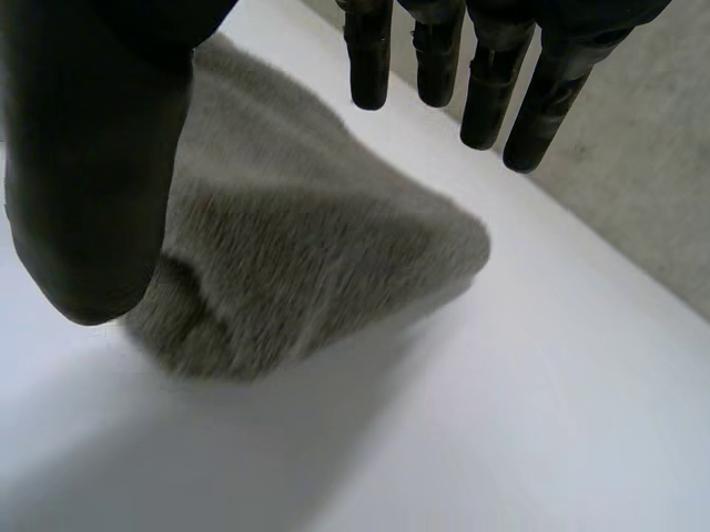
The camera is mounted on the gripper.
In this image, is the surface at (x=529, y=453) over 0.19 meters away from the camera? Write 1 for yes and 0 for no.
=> 1
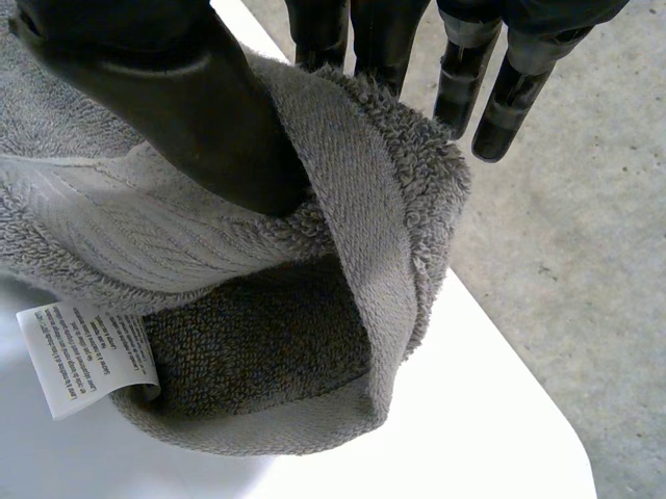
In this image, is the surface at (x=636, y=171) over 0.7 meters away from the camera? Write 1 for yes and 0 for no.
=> 0
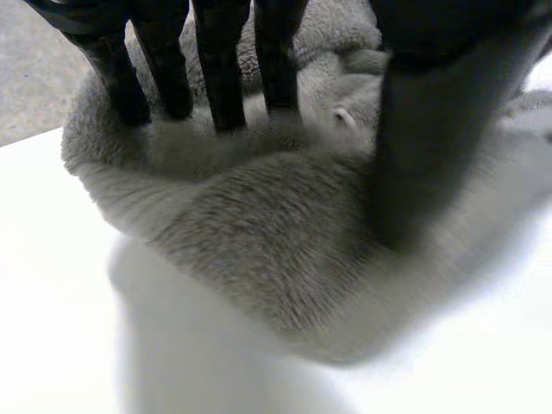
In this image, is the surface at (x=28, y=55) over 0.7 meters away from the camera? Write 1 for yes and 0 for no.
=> 0
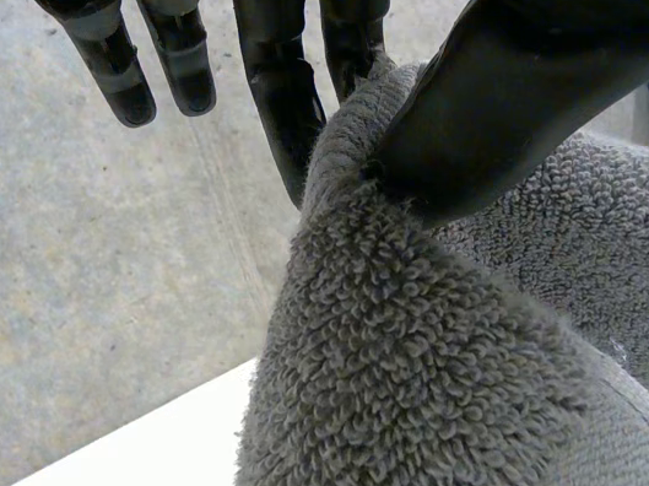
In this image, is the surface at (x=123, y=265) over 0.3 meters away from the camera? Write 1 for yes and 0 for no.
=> 1
